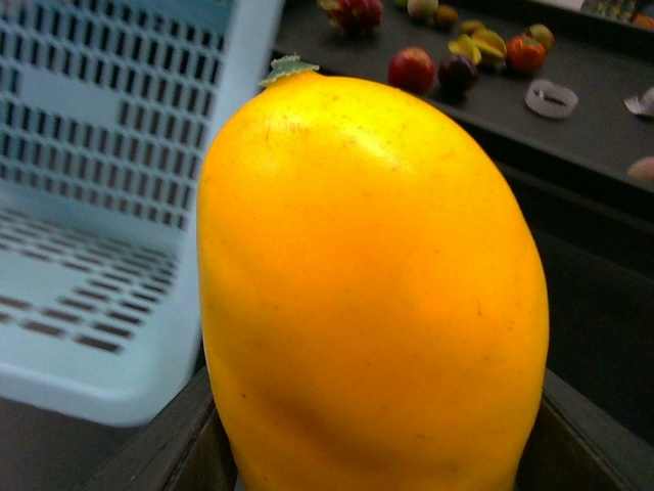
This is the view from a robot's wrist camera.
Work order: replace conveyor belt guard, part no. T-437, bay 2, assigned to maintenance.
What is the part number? T-437
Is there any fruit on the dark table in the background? Yes, several fruits are on the dark table.
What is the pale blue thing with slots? A plastic basket.
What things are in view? A large yellow-orange fruit-like object, a pale blue slotted basket, a dark table with assorted fruits, and a white ring.
What's the camera depth reading for the spot at [368, 277] in inches? Answer in a sentence. The distance from the camera to the spot at [368, 277] is 2.3 inches.
What distance separates the surface at [217, 233] from the camera in inches? Answer in a sentence. Along the camera's viewing axis, the surface at [217, 233] is 2.5 inches out.
